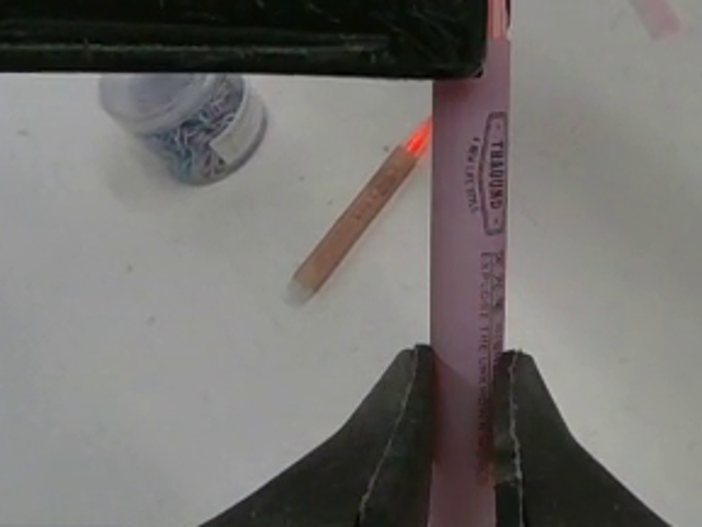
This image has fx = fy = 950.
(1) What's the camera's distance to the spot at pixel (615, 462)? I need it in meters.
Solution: 0.328 meters
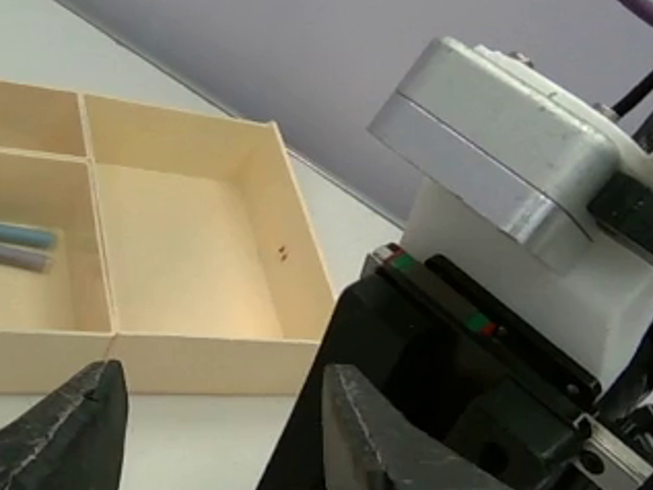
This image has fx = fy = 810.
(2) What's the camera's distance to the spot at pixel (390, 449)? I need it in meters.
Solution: 0.100 meters
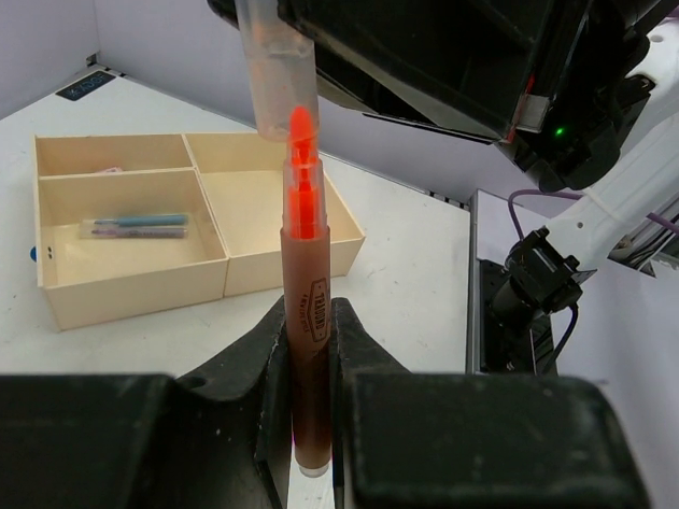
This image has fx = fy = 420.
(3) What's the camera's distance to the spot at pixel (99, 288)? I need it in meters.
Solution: 0.380 meters
